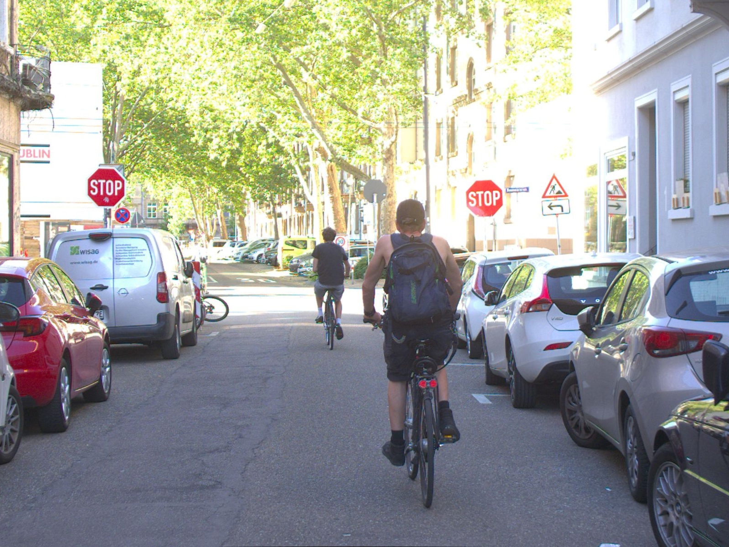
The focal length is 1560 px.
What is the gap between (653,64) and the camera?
26.8 meters

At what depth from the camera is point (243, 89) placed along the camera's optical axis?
57074 mm

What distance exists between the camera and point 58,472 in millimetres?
10530

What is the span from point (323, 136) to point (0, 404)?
64.2 meters

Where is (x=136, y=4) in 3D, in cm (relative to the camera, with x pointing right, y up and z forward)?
(-889, 1041, 6065)

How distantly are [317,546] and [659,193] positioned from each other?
67.8 ft

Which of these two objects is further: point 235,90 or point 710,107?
point 235,90

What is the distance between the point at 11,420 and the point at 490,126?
5659 centimetres

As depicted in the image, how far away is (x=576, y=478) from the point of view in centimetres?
1038

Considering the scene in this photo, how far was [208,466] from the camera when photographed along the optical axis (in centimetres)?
1046

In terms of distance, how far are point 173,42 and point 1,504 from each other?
52.2 metres

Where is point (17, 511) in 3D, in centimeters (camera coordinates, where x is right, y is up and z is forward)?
(-200, -137, 900)

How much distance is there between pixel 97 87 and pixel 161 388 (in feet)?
158

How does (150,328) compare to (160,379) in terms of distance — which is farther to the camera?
(150,328)

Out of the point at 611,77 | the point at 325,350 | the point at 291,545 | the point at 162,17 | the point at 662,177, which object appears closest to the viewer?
the point at 291,545

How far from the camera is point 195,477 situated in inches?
398

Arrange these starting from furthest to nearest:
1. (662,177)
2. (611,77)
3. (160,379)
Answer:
(611,77) → (662,177) → (160,379)

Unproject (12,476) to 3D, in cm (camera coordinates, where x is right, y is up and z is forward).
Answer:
(-234, -134, 1034)

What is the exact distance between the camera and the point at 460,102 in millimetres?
72335

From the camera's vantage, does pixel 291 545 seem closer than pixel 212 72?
Yes

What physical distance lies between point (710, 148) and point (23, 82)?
43.1 ft

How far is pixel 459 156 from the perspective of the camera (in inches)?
2856

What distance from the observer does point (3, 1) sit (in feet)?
97.8
